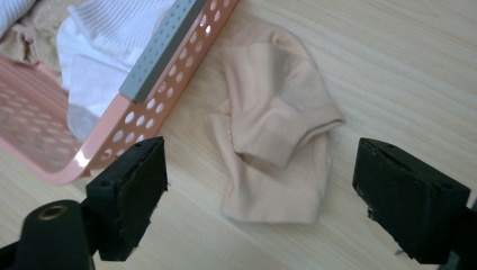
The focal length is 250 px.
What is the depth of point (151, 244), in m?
0.210
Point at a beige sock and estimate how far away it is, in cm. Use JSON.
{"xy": [277, 115], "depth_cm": 18.8}
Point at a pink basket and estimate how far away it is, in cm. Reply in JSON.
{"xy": [37, 137], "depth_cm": 17.1}
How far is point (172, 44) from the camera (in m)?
0.143
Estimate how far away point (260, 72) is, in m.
0.195
